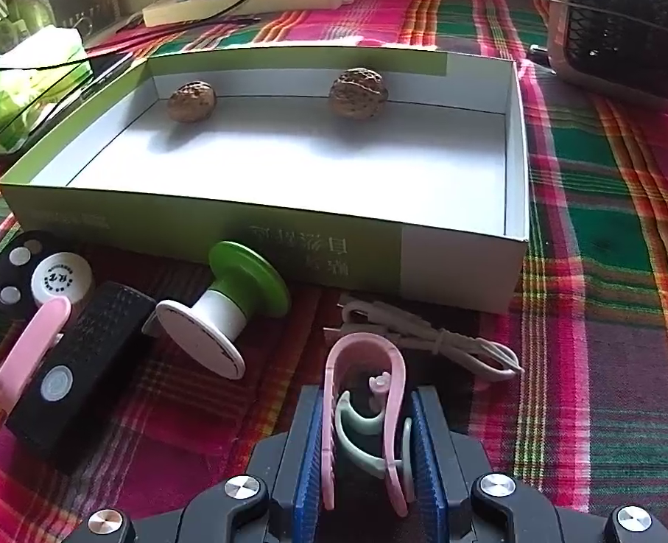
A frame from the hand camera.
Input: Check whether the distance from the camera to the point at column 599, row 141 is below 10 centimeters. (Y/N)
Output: N
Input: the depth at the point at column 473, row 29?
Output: 35.2 centimeters
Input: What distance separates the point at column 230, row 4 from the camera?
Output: 43.8 centimeters
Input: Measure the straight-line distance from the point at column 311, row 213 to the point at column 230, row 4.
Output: 42.9 centimeters
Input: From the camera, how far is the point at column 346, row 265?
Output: 14.7 centimeters
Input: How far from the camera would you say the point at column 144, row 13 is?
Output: 46.6 centimeters
